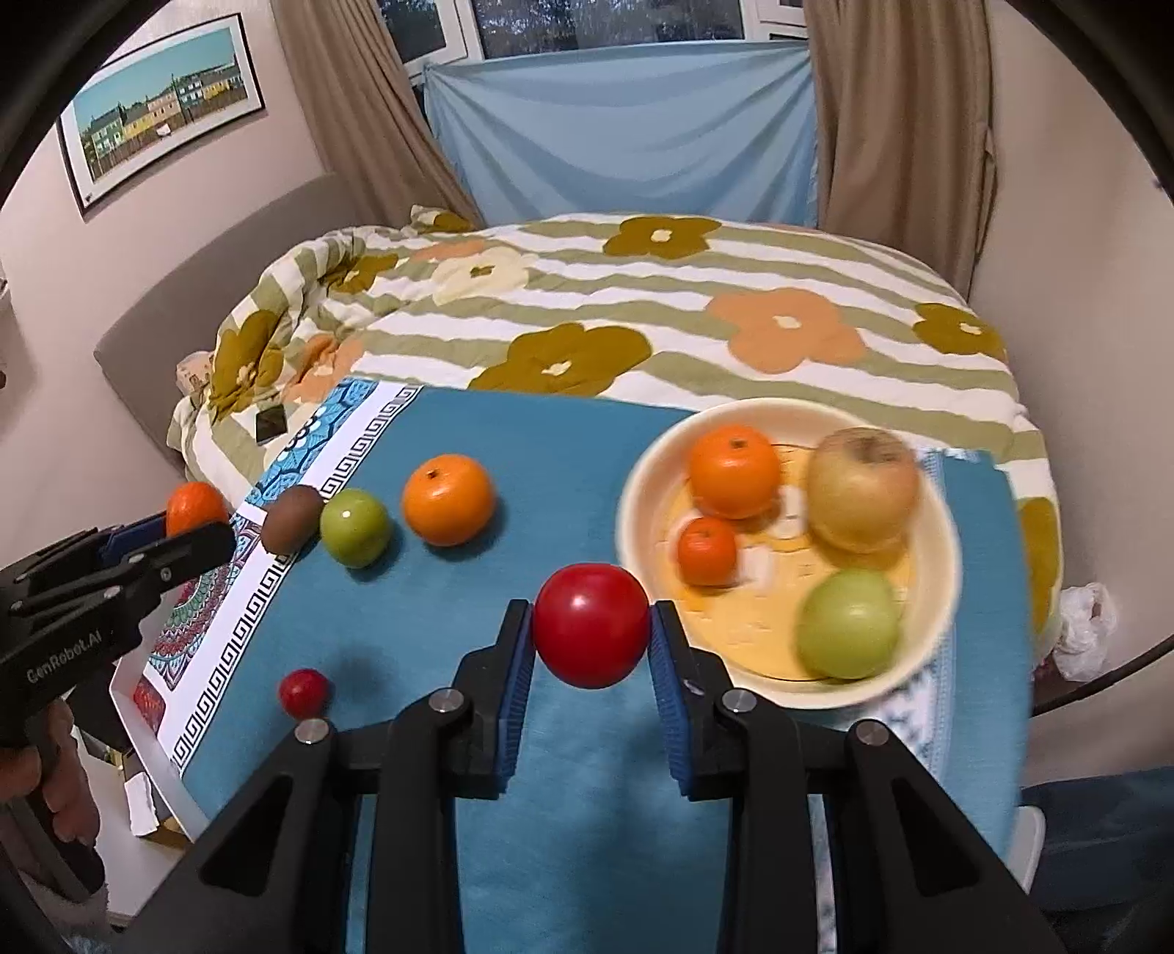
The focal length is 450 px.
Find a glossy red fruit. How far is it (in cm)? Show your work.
Pixel: (593, 607)
Edge pixels: (591, 563), (591, 687)
Size in the image = 687 - 563 = 124 px
True size ≈ 3.2 cm
Distance from the camera = focal length · true size / size in the image = 450 · 3.2 / 124 = 11.6 cm
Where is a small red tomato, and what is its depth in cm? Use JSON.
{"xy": [303, 693], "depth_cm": 21.2}
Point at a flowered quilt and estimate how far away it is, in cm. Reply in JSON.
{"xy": [690, 312], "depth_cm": 73.1}
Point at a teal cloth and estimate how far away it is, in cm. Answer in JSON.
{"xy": [706, 127], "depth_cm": 98.0}
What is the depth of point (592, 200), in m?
1.29
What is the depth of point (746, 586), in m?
0.23
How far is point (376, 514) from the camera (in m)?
0.27
